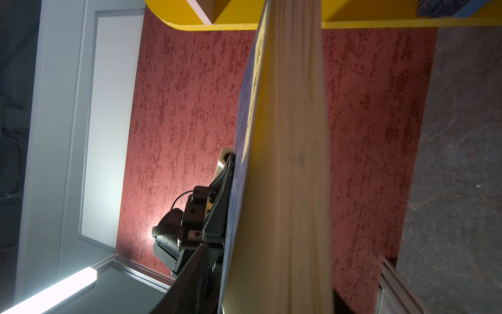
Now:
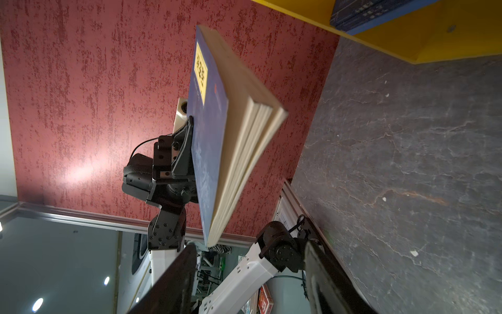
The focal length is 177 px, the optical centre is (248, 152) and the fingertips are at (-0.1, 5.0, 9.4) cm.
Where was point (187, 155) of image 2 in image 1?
[223, 208]
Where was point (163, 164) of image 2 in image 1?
[195, 220]
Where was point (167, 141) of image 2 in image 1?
[203, 192]
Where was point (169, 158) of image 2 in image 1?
[203, 212]
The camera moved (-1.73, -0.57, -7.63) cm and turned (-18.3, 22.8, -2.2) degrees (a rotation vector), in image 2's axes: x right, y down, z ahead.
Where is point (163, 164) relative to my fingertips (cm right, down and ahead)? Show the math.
Same point in image 1: (195, 220)
Lens distortion: small
With the camera's turn undone = (195, 220) rotated by (18.3, -22.8, 2.2) degrees = (108, 164)
Parallax in x = 108 − 163 = -55 px
Pixels from centre = 108 − 248 = -140 px
Depth = (focal length × move right − pixels from centre × move ahead) ÷ parallax = (177 × (-1.73) − (-140) × (-7.63)) ÷ (-55) = (-306.21 − 1068.2) ÷ (-55) = -1374.41 ÷ (-55) = 25.0 cm
Right of the camera = (x − centre x) × depth ÷ focal length = (163 − 248) × 25.0 ÷ 177 = -12.0 cm
Down from the camera = (y − centre y) × depth ÷ focal length = (164 − 152) × 25.0 ÷ 177 = 1.7 cm
From the fingertips = (right, down, depth) − fingertips = (-12.0, 1.7, 25.0) − (-0.1, 5.0, 9.4) = (-11.9, -3.3, 15.6) cm
Between the fingers? no
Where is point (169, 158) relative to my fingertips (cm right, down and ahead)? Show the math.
Same point in image 1: (203, 212)
Lens distortion: small
With the camera's turn undone = (203, 212) rotated by (18.3, -22.8, 2.2) degrees = (118, 155)
Parallax in x = 118 − 169 = -51 px
Pixels from centre = 118 − 248 = -130 px
Depth = (focal length × move right − pixels from centre × move ahead) ÷ parallax = (177 × (-1.73) − (-130) × (-7.63)) ÷ (-51) = (-306.21 − 991.9) ÷ (-51) = -1298.11 ÷ (-51) = 25.5 cm
Right of the camera = (x − centre x) × depth ÷ focal length = (169 − 248) × 25.5 ÷ 177 = -11.4 cm
Down from the camera = (y − centre y) × depth ÷ focal length = (158 − 152) × 25.5 ÷ 177 = 0.9 cm
From the fingertips = (right, down, depth) − fingertips = (-11.4, 0.9, 25.5) − (-0.1, 5.0, 9.4) = (-11.3, -4.1, 16.1) cm
Between the fingers? no
